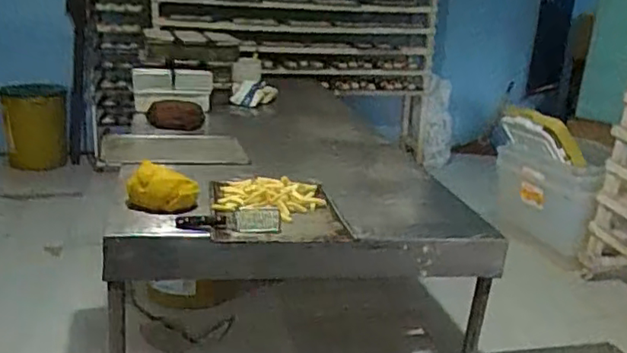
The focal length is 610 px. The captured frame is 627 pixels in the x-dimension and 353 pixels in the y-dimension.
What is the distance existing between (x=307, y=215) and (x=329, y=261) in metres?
0.231

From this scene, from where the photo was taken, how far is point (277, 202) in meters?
1.600

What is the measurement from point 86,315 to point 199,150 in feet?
3.192

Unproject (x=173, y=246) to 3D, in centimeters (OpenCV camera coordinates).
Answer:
(-32.3, 16.0, 140.3)

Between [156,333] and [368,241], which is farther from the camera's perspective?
[156,333]

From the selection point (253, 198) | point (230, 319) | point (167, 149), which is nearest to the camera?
point (253, 198)

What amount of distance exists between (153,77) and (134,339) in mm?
1171

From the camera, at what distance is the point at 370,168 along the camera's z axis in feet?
7.548

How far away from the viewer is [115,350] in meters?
2.649

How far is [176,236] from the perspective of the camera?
141.0cm

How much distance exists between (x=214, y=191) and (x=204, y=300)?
1040 mm

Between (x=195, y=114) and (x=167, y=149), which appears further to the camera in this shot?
(x=195, y=114)

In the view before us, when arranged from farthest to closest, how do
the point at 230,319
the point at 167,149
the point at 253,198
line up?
the point at 230,319
the point at 167,149
the point at 253,198

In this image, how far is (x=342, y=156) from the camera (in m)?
2.476

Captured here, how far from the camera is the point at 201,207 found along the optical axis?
153.7cm

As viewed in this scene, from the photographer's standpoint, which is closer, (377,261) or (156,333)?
(377,261)

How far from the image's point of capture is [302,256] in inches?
54.10

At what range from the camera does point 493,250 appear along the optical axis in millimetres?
1589

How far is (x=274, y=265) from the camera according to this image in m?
1.391

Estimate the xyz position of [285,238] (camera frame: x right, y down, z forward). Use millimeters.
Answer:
(-63, 141, 1387)

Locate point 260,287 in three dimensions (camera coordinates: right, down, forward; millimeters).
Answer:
(-216, 456, 2495)

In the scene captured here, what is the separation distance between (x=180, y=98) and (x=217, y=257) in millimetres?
1392

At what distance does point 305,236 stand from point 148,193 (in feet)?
1.383
